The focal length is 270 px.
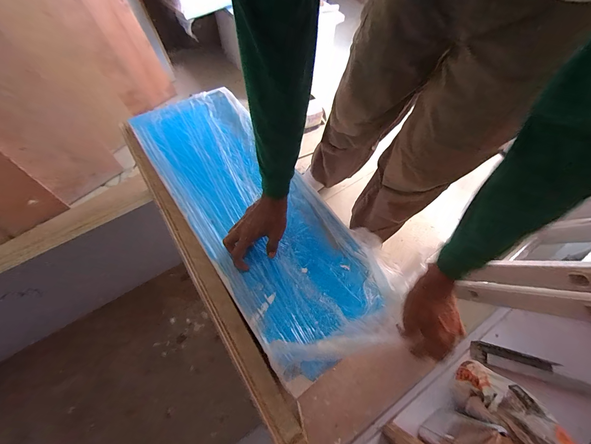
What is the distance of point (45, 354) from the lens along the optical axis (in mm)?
886

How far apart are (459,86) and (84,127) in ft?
4.312

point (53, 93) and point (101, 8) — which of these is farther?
point (101, 8)

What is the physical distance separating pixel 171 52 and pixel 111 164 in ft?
2.255

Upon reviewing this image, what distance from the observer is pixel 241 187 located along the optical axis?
685 millimetres

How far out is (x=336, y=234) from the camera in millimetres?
639

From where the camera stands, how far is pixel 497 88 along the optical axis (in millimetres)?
450

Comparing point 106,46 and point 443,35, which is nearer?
point 443,35

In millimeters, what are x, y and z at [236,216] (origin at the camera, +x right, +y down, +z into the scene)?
(-140, -13, 650)

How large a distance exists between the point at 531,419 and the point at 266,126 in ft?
2.909

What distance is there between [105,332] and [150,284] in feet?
0.662

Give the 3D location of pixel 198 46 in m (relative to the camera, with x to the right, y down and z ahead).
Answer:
(-0.551, -0.997, 1.556)

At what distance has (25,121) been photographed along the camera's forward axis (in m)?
0.931

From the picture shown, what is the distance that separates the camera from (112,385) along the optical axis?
2.862 feet

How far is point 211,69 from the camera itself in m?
1.653

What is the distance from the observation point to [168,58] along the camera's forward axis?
4.594 feet

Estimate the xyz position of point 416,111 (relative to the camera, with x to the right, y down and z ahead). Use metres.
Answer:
(0.262, -0.239, 0.591)

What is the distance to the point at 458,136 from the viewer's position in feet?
1.714

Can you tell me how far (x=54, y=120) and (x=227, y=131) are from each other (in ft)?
2.489

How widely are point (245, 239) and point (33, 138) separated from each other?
974mm

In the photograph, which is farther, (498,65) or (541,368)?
(541,368)

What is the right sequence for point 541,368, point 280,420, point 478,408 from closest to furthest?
point 280,420, point 478,408, point 541,368

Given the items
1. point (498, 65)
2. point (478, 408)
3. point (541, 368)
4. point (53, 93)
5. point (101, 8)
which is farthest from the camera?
point (101, 8)
